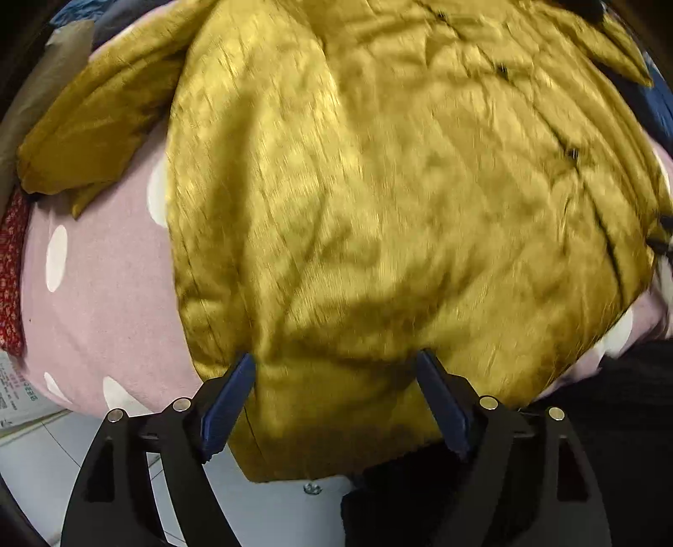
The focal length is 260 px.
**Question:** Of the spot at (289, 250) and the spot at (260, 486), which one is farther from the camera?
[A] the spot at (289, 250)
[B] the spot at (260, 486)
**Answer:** B

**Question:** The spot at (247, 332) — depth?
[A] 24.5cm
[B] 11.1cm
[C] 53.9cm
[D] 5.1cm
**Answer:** B

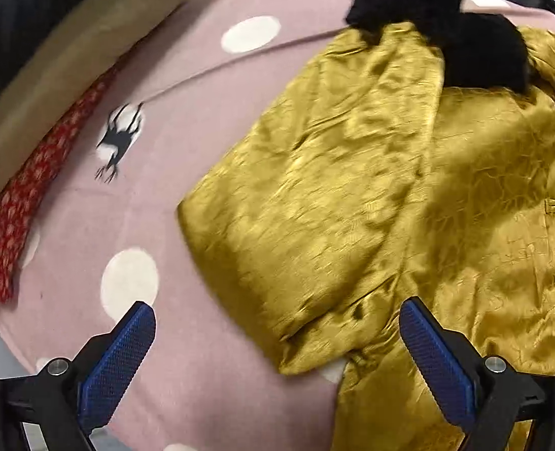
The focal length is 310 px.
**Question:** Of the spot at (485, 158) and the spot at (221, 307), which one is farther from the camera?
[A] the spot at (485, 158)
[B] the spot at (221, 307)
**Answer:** B

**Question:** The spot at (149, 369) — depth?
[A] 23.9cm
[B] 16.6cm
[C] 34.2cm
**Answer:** A

